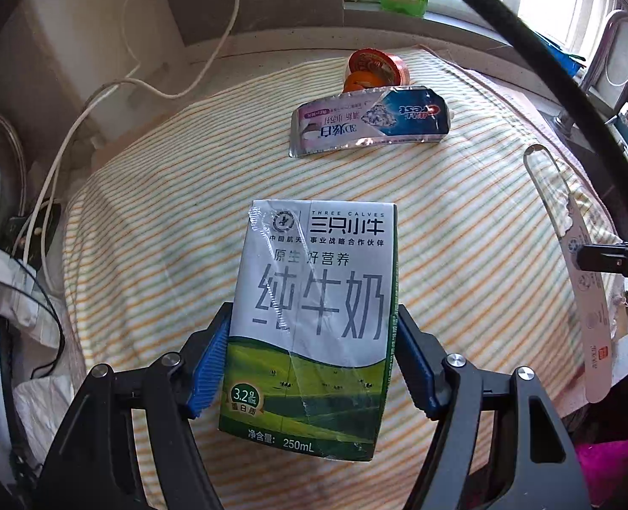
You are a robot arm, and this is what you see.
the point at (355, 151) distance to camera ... 22.7 centimetres
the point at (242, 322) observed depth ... 9.7 centimetres
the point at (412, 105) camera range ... 20.5 centimetres
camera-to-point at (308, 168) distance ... 22.0 centimetres
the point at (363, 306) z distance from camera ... 9.3 centimetres
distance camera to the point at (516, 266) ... 15.8 centimetres
